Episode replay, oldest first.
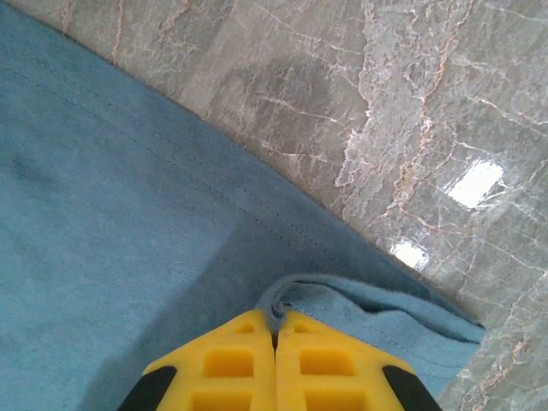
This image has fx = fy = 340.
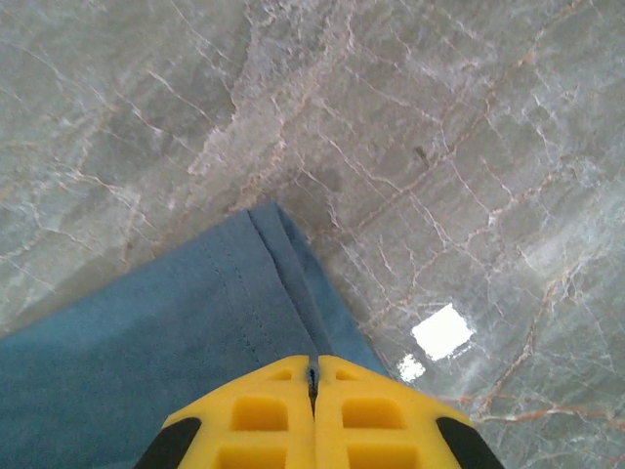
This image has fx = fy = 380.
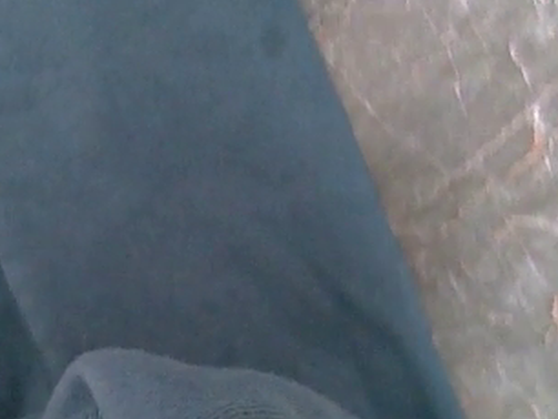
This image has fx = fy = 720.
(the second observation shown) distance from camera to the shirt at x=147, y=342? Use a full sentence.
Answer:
Seen from the camera, the shirt at x=147, y=342 lies at a depth of 0.145m.
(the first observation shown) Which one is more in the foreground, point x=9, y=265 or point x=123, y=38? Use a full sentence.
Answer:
In the comparison between point x=9, y=265 and point x=123, y=38, the closer to the camera is point x=123, y=38.
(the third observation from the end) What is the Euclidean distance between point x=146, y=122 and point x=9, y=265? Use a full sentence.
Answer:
A straight line from point x=146, y=122 to point x=9, y=265 would be 0.081m long.
